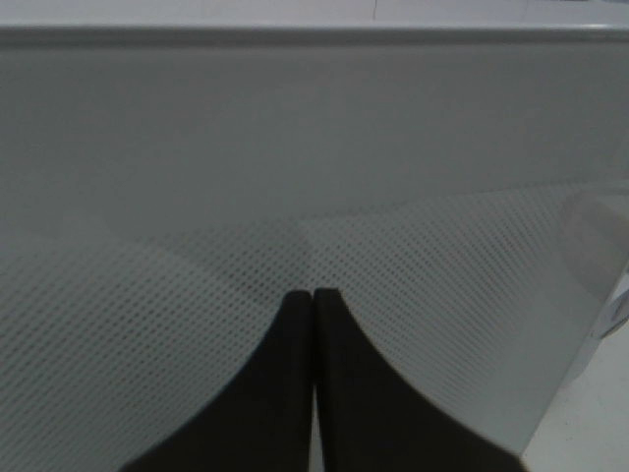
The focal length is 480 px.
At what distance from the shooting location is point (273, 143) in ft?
0.42

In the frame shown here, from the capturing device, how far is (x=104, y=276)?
12.2cm

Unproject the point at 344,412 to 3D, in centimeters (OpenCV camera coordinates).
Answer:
(0.5, 2.8, 7.0)

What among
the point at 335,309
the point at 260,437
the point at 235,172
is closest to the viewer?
the point at 260,437

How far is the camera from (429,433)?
0.06m

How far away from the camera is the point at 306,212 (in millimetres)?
140

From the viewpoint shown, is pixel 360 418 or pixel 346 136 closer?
pixel 360 418

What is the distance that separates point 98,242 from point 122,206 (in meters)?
0.01

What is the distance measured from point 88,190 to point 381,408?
0.274 feet

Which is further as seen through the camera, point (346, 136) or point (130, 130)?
point (346, 136)

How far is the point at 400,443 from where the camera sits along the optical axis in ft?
0.20

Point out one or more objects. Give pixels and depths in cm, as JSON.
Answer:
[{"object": "door", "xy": [314, 178], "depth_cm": 13.7}]

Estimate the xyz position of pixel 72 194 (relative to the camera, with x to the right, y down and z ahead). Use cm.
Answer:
(-5.6, -0.5, 11.3)

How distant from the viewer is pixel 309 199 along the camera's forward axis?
139 mm

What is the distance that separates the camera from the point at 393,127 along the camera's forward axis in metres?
0.14

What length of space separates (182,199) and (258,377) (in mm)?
58

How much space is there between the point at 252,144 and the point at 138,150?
2.8 centimetres

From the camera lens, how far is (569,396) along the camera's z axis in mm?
333
